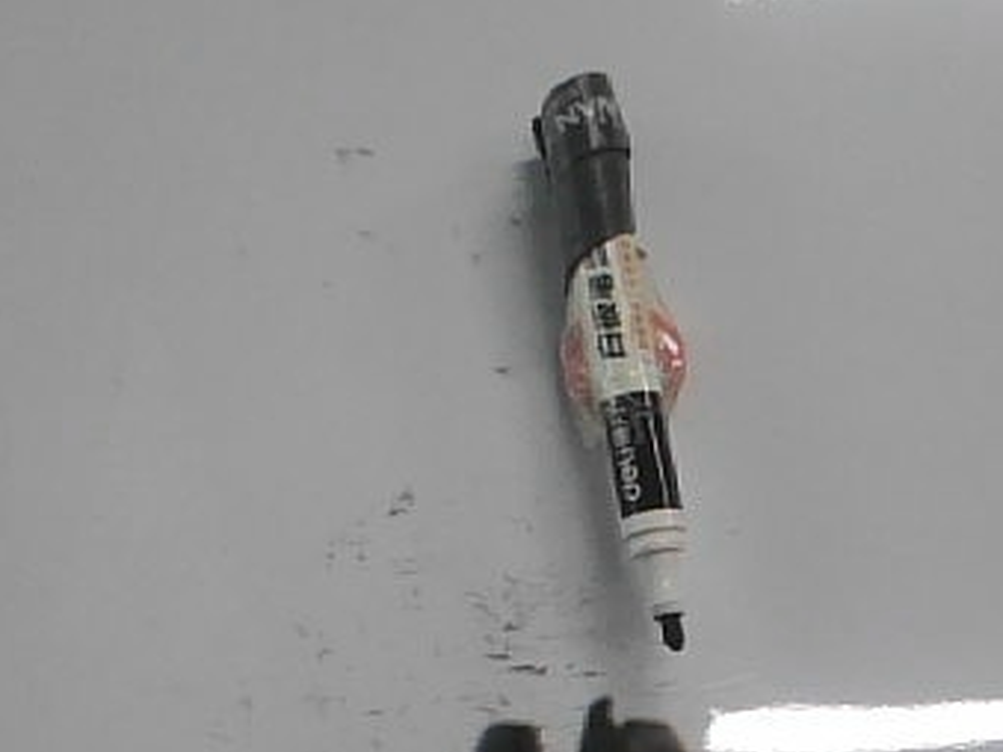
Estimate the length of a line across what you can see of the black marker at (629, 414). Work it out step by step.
Physical size: about 12.9 cm
Endpoints: (585, 74), (656, 623)
Apparent size = sqrt((656 - 585)^2 + (623 - 74)^2) = 554 px
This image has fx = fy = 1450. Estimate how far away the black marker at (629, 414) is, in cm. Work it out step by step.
Depth = focal length * physical size / apparent size = 1450 * 12.9 / 554 = 33.8 cm
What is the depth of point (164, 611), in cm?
34.4
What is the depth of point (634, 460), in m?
0.32
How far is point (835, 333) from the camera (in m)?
0.36
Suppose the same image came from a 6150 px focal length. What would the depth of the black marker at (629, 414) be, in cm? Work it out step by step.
Depth = focal length * physical size / apparent size = 6150 * 12.9 / 554 = 143.2 cm
